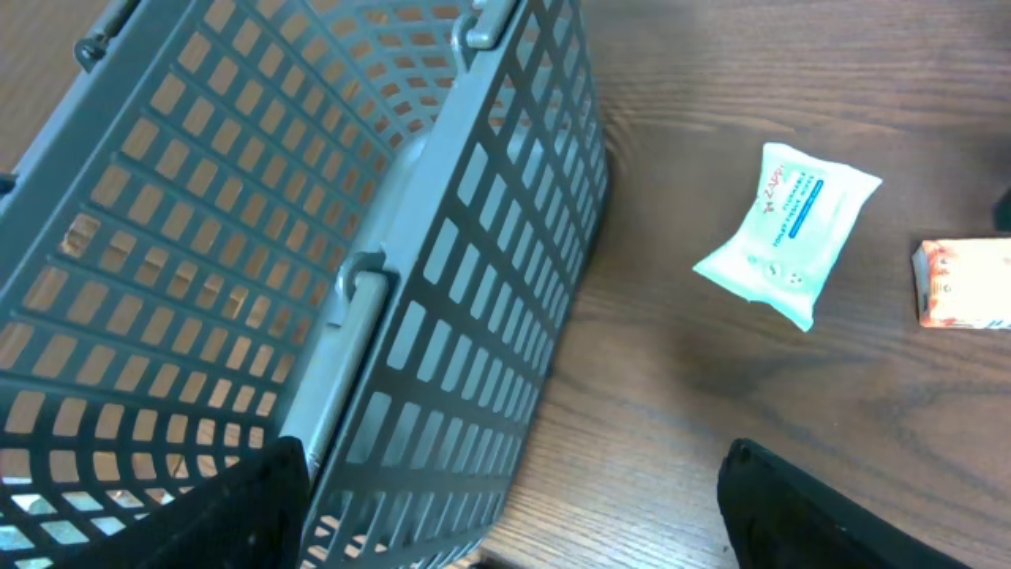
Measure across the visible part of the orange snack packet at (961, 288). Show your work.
Real span: about 5.5 cm
Edge pixels: (961, 241), (961, 327)
Span in the image = 327 - 241 = 86 px
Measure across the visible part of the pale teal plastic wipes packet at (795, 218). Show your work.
Real span: about 12.2 cm
Edge pixels: (750, 301), (826, 161)
Span in the image = sqrt((826 - 750)^2 + (301 - 161)^2) = 159 px
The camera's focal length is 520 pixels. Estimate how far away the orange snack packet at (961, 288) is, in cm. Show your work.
Distance from the camera = focal length * real span / span in the image = 520 * 5.5 / 86 = 33.3 cm
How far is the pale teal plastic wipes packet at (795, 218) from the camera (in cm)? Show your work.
Distance from the camera = focal length * real span / span in the image = 520 * 12.2 / 159 = 39.9 cm
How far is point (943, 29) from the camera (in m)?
0.404
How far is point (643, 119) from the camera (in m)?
0.481
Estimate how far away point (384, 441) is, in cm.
17.9
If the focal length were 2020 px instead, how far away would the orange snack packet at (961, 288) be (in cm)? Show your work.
Distance from the camera = focal length * real span / span in the image = 2020 * 5.5 / 86 = 129.2 cm
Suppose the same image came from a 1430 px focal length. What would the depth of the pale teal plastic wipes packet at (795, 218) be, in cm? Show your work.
Distance from the camera = focal length * real span / span in the image = 1430 * 12.2 / 159 = 109.7 cm
